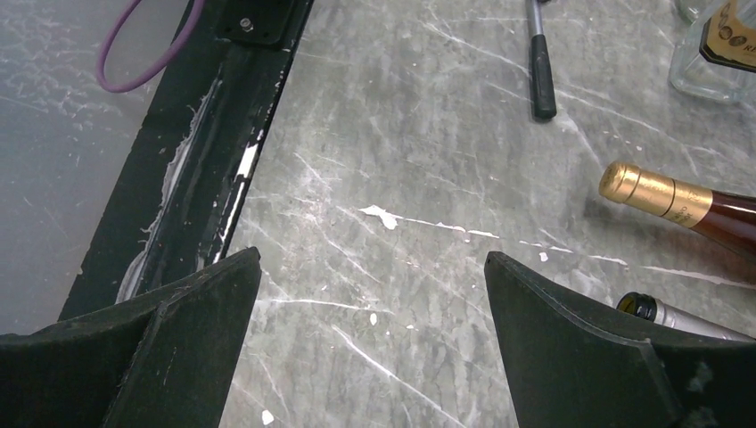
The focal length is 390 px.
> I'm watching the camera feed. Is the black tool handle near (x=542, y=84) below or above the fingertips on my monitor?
above
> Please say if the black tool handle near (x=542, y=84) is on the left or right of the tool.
right
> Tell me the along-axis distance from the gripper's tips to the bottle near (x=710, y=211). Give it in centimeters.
roughly 8.4 centimeters
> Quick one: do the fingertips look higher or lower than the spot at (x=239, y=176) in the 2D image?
lower
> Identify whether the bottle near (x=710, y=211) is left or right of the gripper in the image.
right
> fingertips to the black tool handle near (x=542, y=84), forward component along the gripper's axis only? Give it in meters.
roughly 0.221 meters
